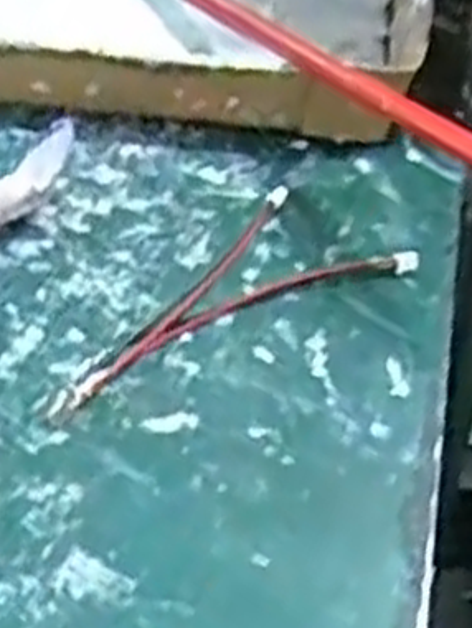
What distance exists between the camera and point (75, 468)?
1.326 feet

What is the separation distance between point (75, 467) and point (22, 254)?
4.04 inches

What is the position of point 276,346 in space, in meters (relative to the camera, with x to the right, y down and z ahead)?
(0.014, 0.012, 0.440)

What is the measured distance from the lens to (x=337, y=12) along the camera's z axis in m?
0.588

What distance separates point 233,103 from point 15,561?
219mm

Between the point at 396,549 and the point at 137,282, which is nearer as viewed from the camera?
the point at 396,549

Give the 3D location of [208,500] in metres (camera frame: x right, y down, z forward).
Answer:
(-0.009, 0.061, 0.396)

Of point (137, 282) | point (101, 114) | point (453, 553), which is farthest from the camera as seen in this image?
point (453, 553)

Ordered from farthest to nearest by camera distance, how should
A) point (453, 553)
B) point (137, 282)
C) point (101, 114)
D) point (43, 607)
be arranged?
point (453, 553), point (101, 114), point (137, 282), point (43, 607)

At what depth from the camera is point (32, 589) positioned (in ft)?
1.231

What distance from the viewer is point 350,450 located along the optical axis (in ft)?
1.344

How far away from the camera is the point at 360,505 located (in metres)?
0.397

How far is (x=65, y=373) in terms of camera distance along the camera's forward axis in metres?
0.430

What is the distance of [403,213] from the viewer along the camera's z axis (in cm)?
48.6

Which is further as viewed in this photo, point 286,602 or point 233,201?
point 233,201

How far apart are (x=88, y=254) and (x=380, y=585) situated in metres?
0.172

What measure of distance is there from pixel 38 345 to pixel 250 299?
80 mm

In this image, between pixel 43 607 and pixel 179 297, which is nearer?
pixel 43 607

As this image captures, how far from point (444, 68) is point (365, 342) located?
15.5 cm

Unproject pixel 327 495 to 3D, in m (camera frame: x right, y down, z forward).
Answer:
(0.030, 0.059, 0.399)

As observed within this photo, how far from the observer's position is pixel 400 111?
434 mm

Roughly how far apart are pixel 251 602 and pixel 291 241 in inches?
6.10

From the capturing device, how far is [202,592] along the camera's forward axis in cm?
37.6
